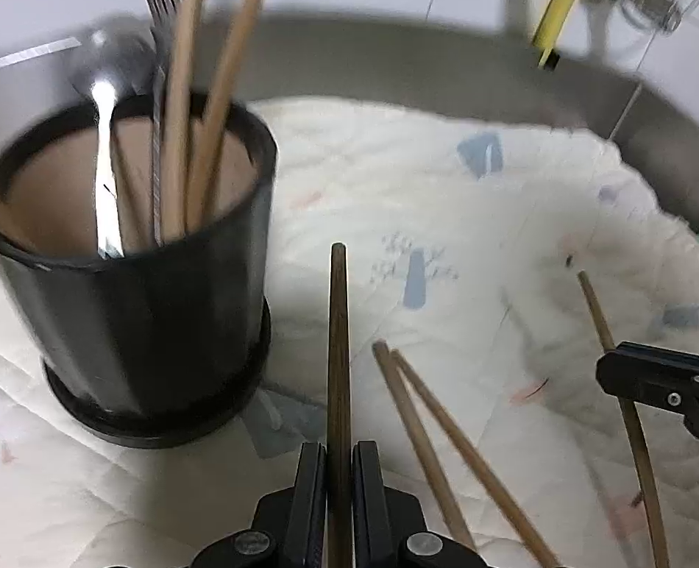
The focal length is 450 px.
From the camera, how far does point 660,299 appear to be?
311mm

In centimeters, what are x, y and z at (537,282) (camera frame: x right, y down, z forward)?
(12.8, -0.3, 29.2)

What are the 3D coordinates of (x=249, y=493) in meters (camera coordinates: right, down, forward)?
(-0.042, 0.086, 0.171)

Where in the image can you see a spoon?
(107, 68)

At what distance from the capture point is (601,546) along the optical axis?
0.578 ft

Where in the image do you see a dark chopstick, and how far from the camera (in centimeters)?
(339,341), 14.7 centimeters

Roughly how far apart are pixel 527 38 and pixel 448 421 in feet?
1.11

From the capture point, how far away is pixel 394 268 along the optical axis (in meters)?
0.27

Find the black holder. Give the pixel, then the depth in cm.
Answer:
[137,296], 11.1 cm

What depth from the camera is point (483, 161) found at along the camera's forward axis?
13.54 inches

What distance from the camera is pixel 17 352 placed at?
0.18 metres

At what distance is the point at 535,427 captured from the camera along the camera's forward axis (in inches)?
8.60

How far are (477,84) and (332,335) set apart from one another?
0.947 ft

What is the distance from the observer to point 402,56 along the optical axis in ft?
0.96

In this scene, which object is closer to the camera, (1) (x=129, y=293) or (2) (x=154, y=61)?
(1) (x=129, y=293)

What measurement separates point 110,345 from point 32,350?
0.11 meters

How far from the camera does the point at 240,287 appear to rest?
0.14 metres

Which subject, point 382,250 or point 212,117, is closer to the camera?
point 212,117

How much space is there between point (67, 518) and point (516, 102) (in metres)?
0.44

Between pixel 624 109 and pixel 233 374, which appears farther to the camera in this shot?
pixel 624 109
